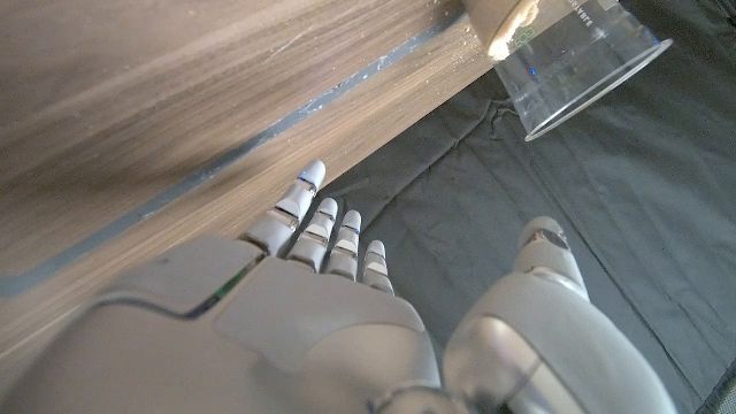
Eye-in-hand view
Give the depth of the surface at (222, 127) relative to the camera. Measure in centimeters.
15.5 cm.
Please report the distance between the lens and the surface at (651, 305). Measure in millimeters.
576 mm.
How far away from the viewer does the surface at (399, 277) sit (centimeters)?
48.3 cm.
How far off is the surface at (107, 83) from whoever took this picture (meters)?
0.095 m.
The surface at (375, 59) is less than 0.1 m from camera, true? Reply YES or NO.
NO.
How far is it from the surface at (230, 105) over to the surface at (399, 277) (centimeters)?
40.0 cm.
